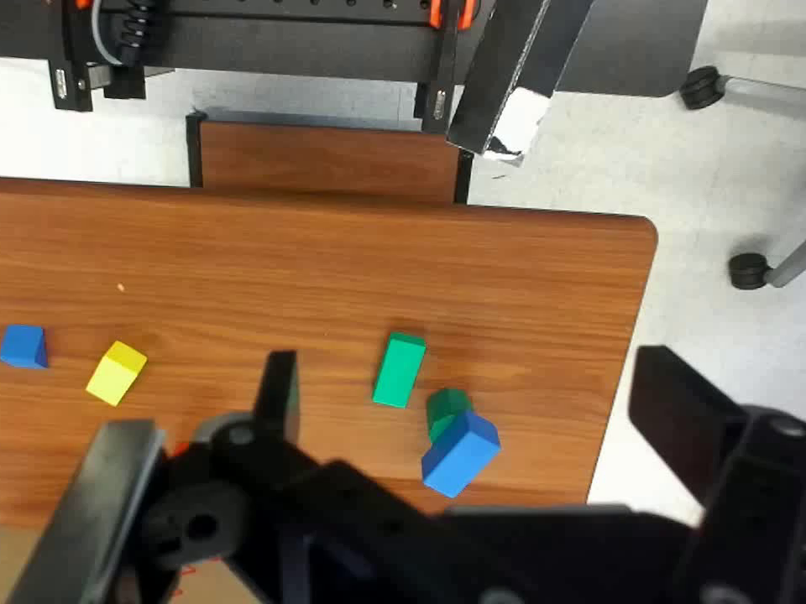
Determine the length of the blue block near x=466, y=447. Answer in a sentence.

Based on the photo, the length of the blue block near x=466, y=447 is estimated at 2.7 inches.

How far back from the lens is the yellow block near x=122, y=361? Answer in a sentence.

The distance between the lens and the yellow block near x=122, y=361 is 19.6 inches.

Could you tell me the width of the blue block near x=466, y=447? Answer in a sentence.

The real-world width of the blue block near x=466, y=447 is close to 1.5 inches.

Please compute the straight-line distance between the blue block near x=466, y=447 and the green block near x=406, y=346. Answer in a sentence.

The straight-line distance between the blue block near x=466, y=447 and the green block near x=406, y=346 is 3.5 inches.

